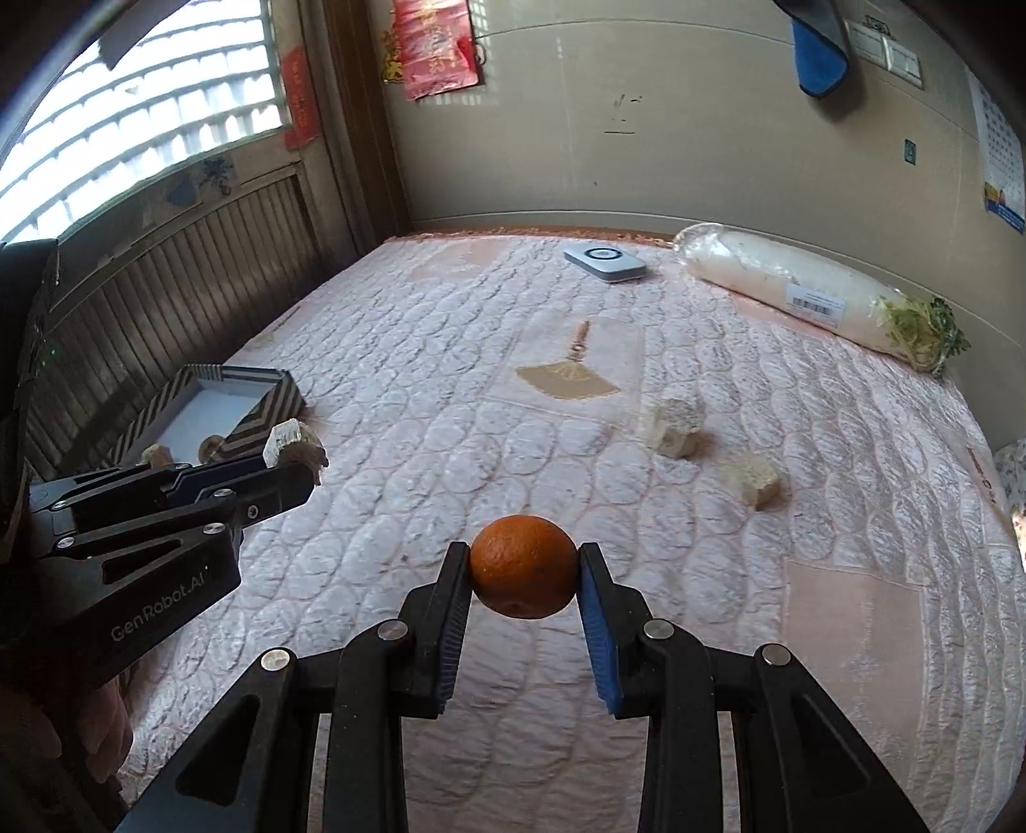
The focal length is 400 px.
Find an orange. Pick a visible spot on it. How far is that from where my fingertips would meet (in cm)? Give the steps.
Where the fingertips would meet: pixel (519, 564), depth: about 12.9 cm
Orange: pixel (521, 556), depth: about 10.5 cm
Ahead = object depth - fingertip depth = 10.5 - 12.9 = -2.4 cm
Right of the fingertips: about 0.0 cm
Down from the fingertips: about -0.9 cm
Total distance = sqrt(ahead^2 + right^2 + down^2) = sqrt((-2.4)^2 + 0.0^2 + (-0.9)^2) = 2.6 cm
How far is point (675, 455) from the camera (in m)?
0.21
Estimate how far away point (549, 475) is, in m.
0.21
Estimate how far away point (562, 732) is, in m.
0.12
